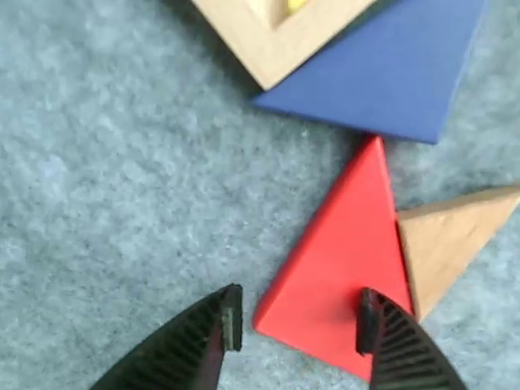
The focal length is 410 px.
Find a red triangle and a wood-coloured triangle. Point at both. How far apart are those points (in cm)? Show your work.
Red triangle: at (341, 257), depth ≈ 12.7 cm
Wood-coloured triangle: at (446, 239), depth ≈ 12.1 cm
Difference across the image ≈ 3.0 cm
Depth difference = 12.7 - 12.1 = 0.6 cm
Distance = sqrt(difference across the image^2 + depth difference^2) = sqrt(3.0^2 + 0.6^2) = 3.1 cm
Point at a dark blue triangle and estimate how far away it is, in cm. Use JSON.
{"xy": [396, 74], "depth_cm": 10.2}
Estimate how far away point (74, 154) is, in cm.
12.2
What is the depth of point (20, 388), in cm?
16.6
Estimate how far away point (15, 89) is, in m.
0.114
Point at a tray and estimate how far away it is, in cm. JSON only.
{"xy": [272, 47], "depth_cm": 10.0}
